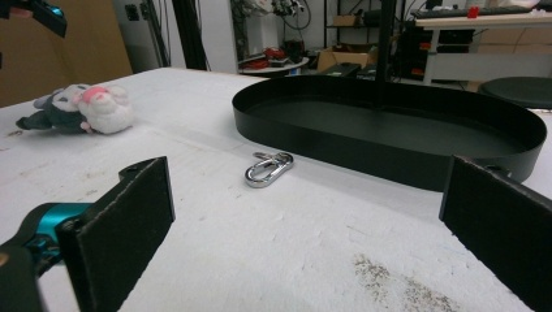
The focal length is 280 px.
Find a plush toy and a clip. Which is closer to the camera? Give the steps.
Plush toy: at (104, 105), depth ≈ 31.9 cm
Clip: at (280, 160), depth ≈ 24.3 cm
Compare the depths: 24.3 < 31.9
Closer to the camera: clip
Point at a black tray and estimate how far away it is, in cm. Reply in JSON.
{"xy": [313, 116], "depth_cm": 34.0}
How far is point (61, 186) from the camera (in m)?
0.25
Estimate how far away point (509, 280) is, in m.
0.07
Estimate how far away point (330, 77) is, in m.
0.37
